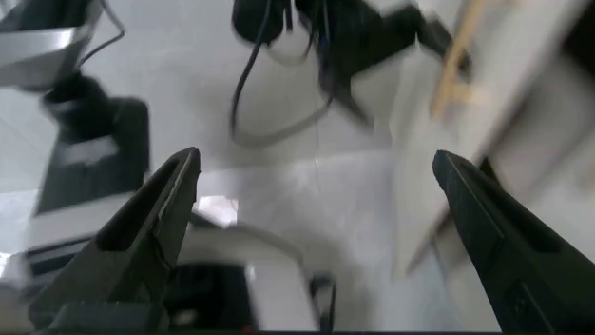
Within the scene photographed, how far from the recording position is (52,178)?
1.493 feet

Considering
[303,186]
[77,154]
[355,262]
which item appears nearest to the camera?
[77,154]

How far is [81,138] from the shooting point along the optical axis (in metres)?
0.467

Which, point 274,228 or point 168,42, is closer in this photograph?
point 168,42

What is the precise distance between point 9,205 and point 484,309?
1.355 m

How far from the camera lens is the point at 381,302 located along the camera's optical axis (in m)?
0.743

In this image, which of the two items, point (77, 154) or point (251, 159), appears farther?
point (251, 159)

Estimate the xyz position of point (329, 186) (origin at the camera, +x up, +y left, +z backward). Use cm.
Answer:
(-5.9, -10.0, -95.3)

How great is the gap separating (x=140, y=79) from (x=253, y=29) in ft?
1.646

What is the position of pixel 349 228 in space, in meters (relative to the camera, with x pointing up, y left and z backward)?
(-0.174, -0.147, -0.866)

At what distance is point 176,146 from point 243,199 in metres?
0.263

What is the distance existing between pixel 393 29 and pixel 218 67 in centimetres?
50.4

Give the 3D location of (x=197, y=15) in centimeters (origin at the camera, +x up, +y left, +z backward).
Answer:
(30.5, 20.1, -61.5)

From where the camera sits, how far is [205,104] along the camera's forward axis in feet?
2.643

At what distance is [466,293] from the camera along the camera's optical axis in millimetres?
524

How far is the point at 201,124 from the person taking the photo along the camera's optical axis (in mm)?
862

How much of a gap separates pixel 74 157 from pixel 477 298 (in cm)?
67.8

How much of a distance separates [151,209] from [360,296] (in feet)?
2.498

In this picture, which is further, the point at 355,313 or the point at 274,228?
the point at 274,228

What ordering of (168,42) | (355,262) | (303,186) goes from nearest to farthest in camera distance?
1. (168,42)
2. (355,262)
3. (303,186)

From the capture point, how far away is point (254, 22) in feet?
1.149

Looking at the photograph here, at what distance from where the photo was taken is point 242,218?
94.4 cm

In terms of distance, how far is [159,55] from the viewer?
0.684 m
